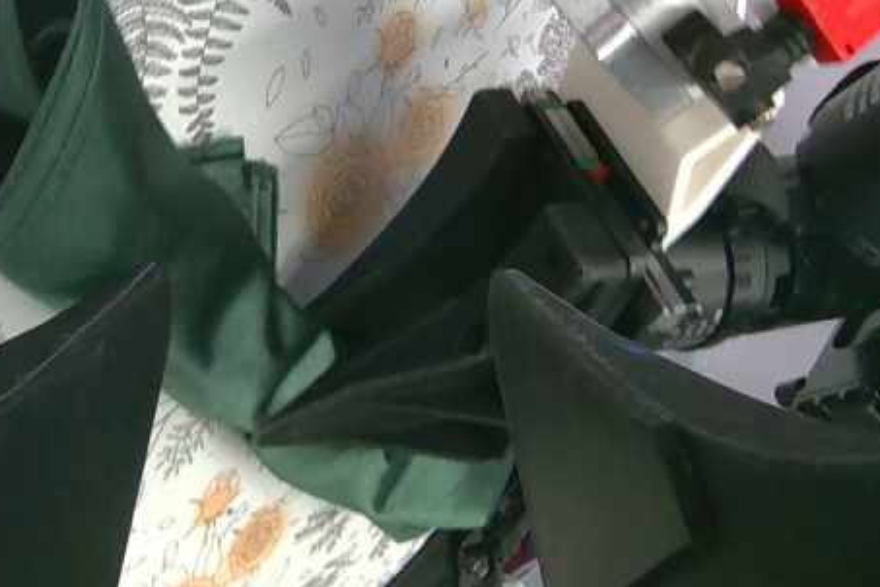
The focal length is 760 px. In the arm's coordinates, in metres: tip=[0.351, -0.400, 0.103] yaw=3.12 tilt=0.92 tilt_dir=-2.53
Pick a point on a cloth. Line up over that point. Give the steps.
Cloth: pixel (70, 185)
Spot straight below the gripper: (167, 208)
Error right in the picture: about -0.024 m
Error up in the picture: about 0.013 m
Picture right, in the arm's axes = (cos(yaw), sin(yaw)) = (cos(3.12), sin(3.12)) = (-1.000, 0.022)
Picture up, in the arm's axes = (-sin(yaw), cos(yaw)) = (-0.022, -1.000)
Move = error right * picture right + error up * picture up = -0.024 * (-1.000, 0.022) + 0.013 * (-0.022, -1.000) = (0.024, -0.014) m
Target = tip + move = (0.351, -0.400) + (0.024, -0.014) = (0.375, -0.414) m
Length of the move = sqrt(0.024^2 + (-0.014)^2) = 0.028 m
Lined up to begin with (within 0.02 m)? 0.028 >= 0.02, so no
